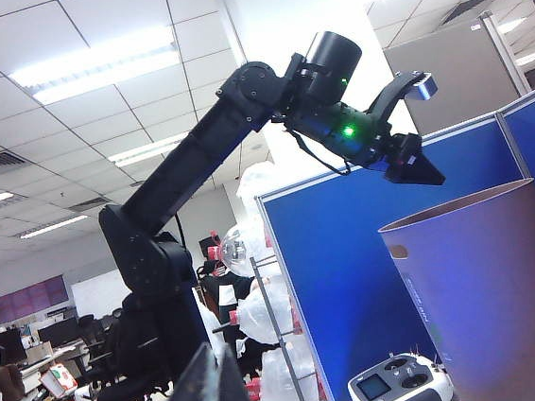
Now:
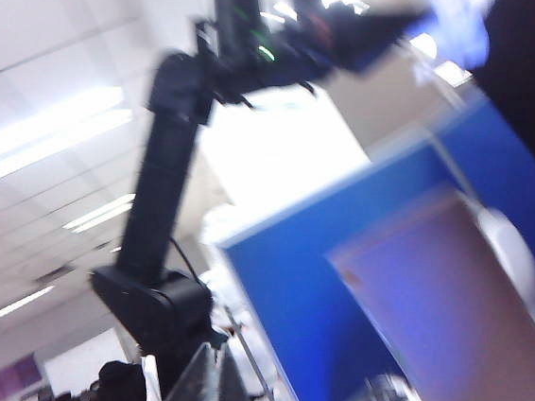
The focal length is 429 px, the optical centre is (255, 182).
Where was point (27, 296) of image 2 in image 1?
[63, 221]
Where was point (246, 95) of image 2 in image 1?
moved
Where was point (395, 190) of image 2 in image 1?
[449, 169]
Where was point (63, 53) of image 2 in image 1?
out of view
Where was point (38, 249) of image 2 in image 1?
[77, 178]
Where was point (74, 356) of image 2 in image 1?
[100, 282]
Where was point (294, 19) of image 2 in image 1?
moved
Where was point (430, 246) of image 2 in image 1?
[492, 230]
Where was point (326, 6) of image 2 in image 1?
moved
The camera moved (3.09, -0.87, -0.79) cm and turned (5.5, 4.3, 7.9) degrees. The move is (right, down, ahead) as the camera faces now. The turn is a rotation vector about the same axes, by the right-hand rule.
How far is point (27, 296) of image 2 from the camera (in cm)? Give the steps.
In image 1: (63, 221)
Lens distortion: small
Corrected for the turn = (63, 221) rotated by (-5.5, -4.3, -7.9) degrees = (30, 295)
Shift in x = 30 - 27 = 3 px, too small to triangulate
Estimated depth: about 550.3 cm
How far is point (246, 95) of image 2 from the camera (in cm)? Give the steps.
In image 1: it moved, so can't triangulate
Estimated depth: about 43.1 cm
